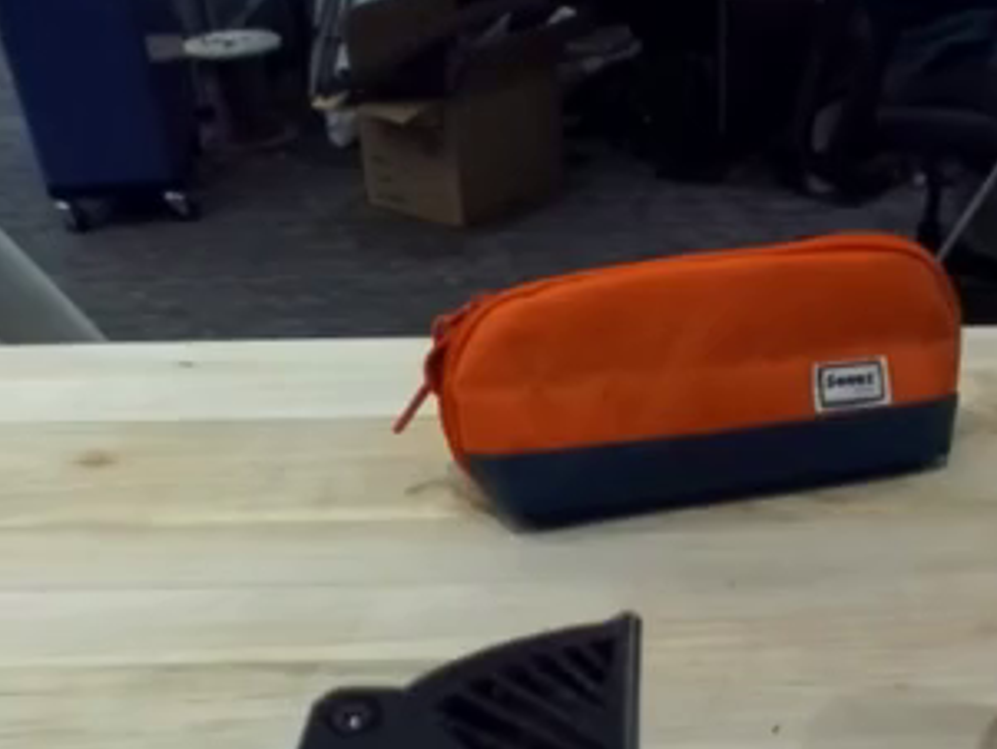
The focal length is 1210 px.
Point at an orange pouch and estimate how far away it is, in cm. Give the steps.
Pixel: (740, 372)
Opposite edges: (665, 259), (699, 501)
Size in the image = sqrt((699 - 665)**2 + (501 - 259)**2) = 244 px
True size ~ 10.4 cm
Depth = focal length * true size / size in the image = 1210 * 10.4 / 244 = 51.6 cm
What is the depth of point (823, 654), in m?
0.446
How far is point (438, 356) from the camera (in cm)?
50.0
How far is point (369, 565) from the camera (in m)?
0.498
